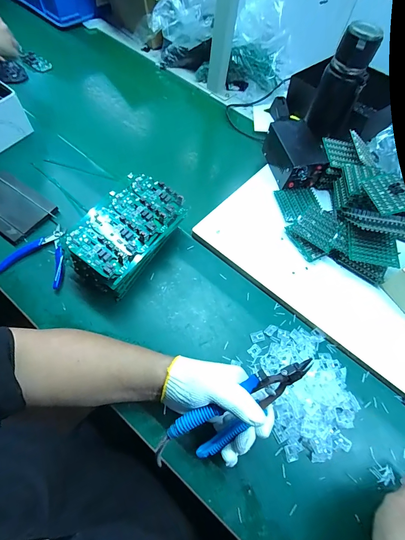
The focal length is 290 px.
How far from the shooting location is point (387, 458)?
0.41m

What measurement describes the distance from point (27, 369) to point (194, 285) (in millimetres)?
273

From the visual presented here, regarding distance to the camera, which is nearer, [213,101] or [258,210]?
[258,210]

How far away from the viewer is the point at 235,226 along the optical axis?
560 mm

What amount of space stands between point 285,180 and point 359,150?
0.516 feet

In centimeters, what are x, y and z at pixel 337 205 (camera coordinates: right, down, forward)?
(27.7, -13.1, 59.1)

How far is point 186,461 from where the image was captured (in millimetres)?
394

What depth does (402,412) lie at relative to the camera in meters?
0.44

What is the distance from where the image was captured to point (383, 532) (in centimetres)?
31.3

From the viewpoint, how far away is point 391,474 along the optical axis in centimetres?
39.9

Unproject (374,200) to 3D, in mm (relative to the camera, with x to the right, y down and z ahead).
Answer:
(313, -127, 524)

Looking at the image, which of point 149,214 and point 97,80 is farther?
point 97,80

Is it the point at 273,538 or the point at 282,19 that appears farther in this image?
the point at 282,19

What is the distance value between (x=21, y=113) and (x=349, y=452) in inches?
33.17

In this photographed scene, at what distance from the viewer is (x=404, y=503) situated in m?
0.33

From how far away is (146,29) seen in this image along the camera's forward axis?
74.9 centimetres

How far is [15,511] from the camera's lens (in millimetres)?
219

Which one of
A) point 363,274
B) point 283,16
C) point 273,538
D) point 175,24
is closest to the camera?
point 273,538

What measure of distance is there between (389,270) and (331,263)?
0.09 meters

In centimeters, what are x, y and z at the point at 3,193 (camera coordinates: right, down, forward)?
(-37.4, -14.3, 54.2)

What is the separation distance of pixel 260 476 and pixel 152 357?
218 millimetres

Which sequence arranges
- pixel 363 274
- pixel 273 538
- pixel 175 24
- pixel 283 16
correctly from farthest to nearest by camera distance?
pixel 283 16
pixel 175 24
pixel 363 274
pixel 273 538

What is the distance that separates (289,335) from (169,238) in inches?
10.94
